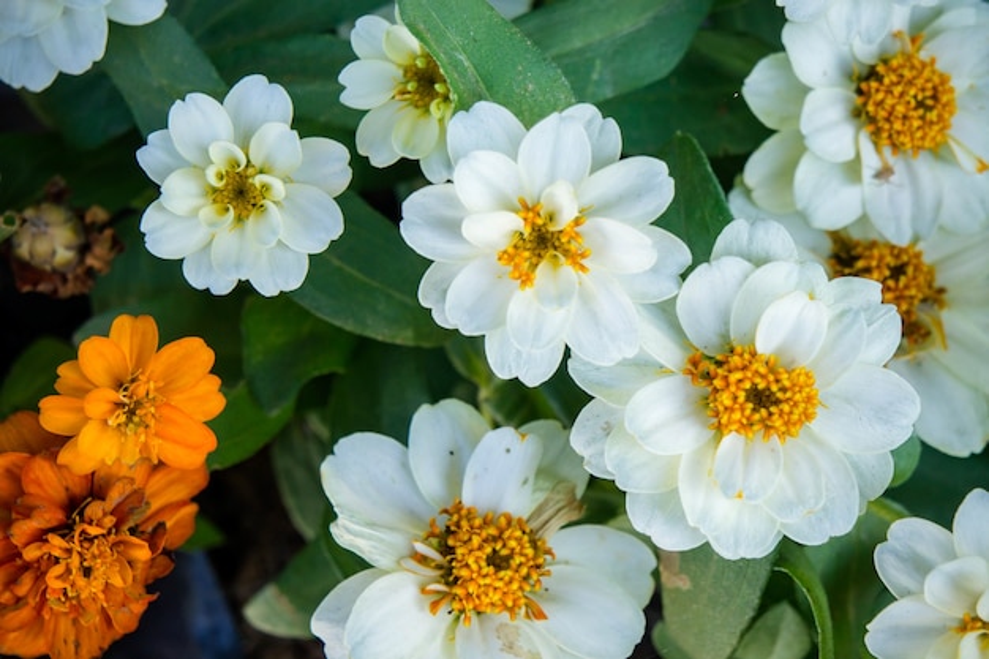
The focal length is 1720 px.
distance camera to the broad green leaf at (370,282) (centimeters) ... 28.0
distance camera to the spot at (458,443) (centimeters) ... 26.4
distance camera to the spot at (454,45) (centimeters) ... 24.7
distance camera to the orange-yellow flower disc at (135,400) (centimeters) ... 24.8
